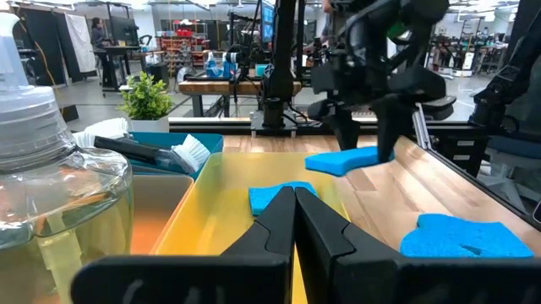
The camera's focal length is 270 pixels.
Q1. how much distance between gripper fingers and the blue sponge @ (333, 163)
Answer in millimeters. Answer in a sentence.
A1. Measured at the fingertips, my distance to the blue sponge @ (333, 163) is 232mm.

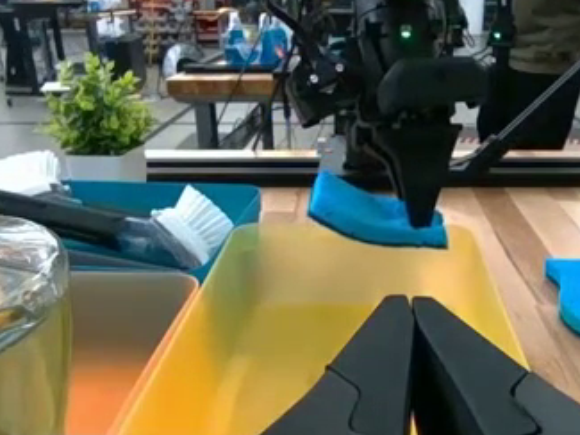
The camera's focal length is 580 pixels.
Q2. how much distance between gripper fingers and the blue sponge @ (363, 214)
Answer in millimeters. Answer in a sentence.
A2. Measured at the fingertips, my distance to the blue sponge @ (363, 214) is 335mm.

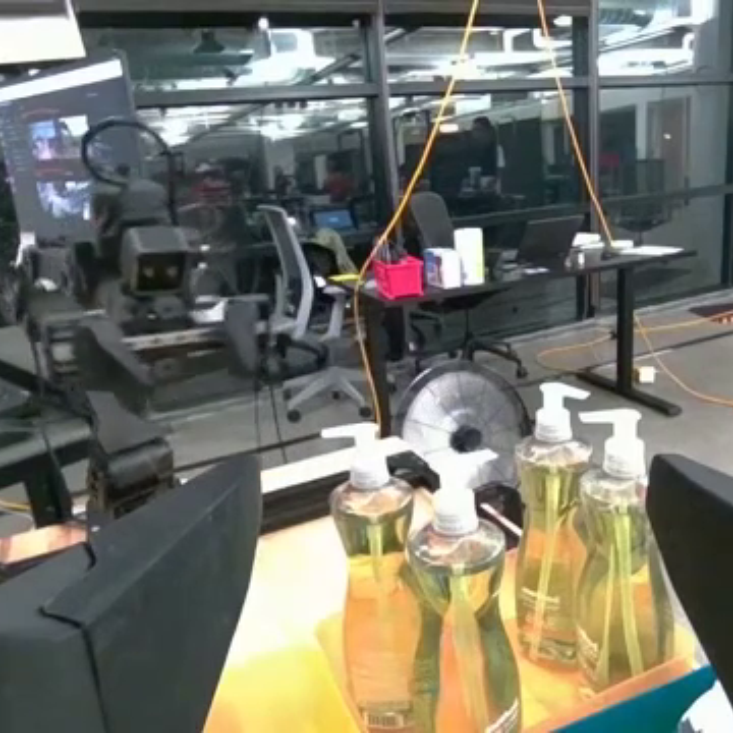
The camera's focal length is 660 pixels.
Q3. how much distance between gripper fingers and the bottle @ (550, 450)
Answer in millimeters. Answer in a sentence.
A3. Measured at the fingertips, my distance to the bottle @ (550, 450) is 442mm.

